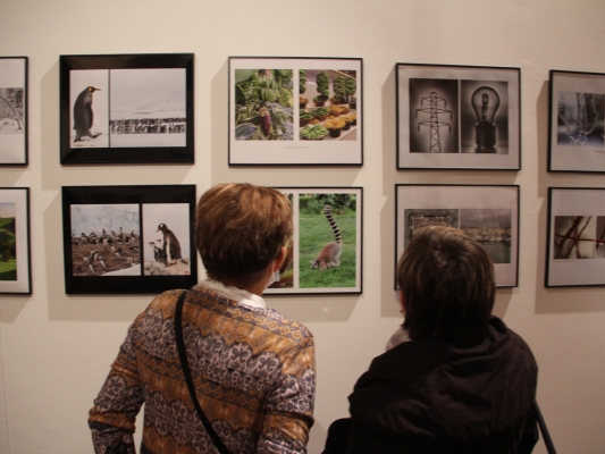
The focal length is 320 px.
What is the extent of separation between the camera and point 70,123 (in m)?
1.21

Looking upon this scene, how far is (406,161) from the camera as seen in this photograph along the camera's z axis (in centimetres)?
128

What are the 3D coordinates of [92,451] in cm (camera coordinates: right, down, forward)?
(-83, 89, 126)

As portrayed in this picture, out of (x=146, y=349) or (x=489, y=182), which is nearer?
(x=146, y=349)

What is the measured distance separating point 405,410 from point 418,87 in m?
1.15

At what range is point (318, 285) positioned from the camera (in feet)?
4.17

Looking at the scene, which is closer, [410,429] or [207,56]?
[410,429]

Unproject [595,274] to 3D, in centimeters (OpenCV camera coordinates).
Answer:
(122, 20, 138)

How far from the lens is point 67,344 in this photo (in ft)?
4.06

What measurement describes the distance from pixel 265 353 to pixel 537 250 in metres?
1.30

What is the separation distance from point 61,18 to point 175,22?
0.44 metres

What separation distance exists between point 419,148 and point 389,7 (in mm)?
563

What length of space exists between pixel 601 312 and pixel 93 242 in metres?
2.10

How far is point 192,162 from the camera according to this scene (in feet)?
4.05

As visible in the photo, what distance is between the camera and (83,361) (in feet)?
4.07

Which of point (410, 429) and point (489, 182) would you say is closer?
point (410, 429)

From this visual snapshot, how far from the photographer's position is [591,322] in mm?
1401

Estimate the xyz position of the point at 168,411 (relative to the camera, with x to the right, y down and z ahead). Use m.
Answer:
(-0.27, 0.37, 0.63)

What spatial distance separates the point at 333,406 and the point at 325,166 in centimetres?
95

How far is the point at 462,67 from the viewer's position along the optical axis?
1.30m

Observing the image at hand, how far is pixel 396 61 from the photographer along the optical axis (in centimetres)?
129
